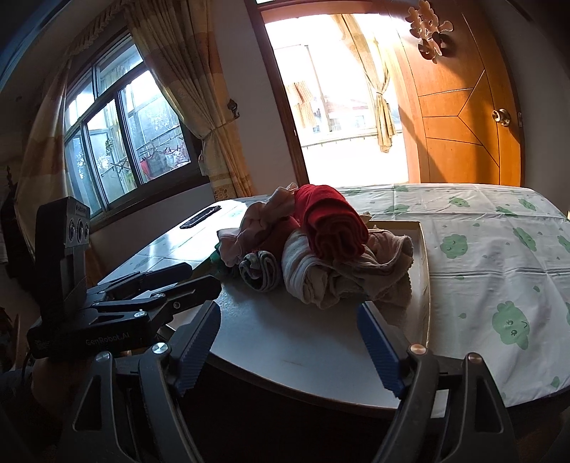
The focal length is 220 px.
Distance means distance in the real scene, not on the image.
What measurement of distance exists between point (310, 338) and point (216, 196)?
111.7 centimetres

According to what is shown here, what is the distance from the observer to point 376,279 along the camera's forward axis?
0.597ft

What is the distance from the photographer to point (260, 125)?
1.09m

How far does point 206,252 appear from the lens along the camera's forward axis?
42.9cm

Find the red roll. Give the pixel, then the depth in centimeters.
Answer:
(331, 224), 17.0 centimeters

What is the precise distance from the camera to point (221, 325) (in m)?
0.23

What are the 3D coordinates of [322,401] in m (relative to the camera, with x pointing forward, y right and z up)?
(0.132, 0.025, -0.117)

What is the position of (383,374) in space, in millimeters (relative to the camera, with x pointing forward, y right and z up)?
(72, 39, -52)

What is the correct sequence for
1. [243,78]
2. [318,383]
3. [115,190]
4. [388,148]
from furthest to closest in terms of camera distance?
[388,148]
[115,190]
[243,78]
[318,383]

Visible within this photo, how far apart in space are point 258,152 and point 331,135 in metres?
1.72

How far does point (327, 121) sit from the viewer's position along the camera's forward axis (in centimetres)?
239.2

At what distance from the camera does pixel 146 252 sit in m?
0.55

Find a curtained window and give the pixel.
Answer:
(125,135)

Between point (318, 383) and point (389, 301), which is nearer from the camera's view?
point (318, 383)

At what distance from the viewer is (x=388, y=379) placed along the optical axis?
67 mm

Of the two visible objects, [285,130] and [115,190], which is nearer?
[285,130]

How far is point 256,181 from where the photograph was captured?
123.6 centimetres

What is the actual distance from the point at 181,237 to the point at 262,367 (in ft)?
1.68

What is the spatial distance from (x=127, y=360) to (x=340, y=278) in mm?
189
